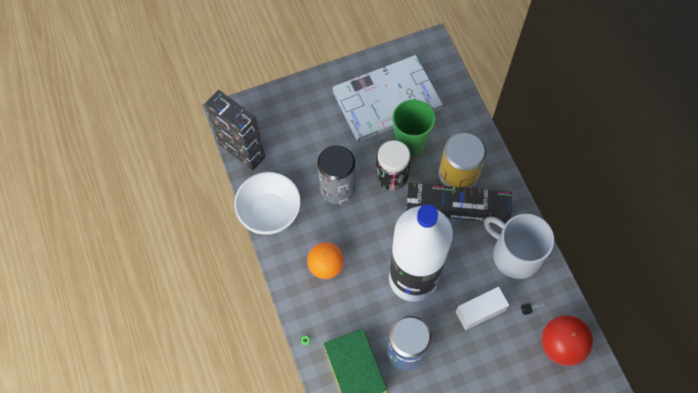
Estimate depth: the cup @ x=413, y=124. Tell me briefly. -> That's 1.49 m.
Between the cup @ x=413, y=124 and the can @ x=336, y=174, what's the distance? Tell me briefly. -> Roughly 0.22 m.
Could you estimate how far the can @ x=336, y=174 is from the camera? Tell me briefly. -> It's 1.35 m away.
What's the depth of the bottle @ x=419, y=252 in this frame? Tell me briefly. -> It's roughly 1.17 m from the lens.
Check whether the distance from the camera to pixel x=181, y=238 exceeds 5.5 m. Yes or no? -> No.
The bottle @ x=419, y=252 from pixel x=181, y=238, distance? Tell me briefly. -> Straight line: 1.20 m.
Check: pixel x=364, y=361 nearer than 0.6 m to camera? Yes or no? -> No.
